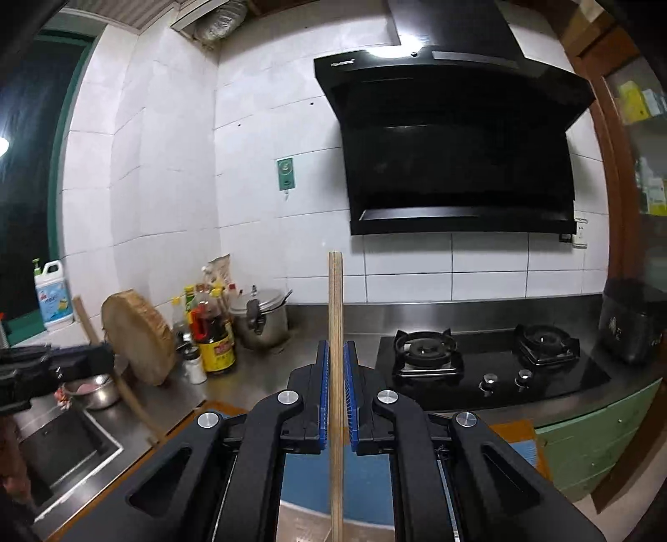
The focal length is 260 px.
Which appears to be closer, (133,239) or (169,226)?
(133,239)

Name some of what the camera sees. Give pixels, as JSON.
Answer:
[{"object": "pale wooden chopstick", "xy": [334, 317]}, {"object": "sink", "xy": [63, 450]}]

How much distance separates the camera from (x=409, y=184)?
0.77 meters

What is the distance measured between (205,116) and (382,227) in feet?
3.14

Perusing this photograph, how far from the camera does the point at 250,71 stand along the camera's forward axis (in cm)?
86.6

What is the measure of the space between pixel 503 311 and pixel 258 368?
90.0cm

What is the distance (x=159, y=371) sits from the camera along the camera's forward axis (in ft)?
1.97

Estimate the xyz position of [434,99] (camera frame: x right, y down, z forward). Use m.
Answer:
(0.308, -0.556, 0.584)

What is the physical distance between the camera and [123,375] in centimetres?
55.0

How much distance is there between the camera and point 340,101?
630 millimetres

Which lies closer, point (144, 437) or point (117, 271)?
point (144, 437)

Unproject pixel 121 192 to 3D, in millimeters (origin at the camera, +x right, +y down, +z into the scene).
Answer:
(-790, -341, 670)

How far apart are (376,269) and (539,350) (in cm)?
64.8

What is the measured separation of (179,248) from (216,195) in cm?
33.8

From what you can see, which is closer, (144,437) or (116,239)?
(144,437)

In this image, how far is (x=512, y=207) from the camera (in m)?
0.70

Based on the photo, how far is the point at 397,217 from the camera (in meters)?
0.83

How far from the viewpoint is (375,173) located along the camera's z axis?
2.572 ft
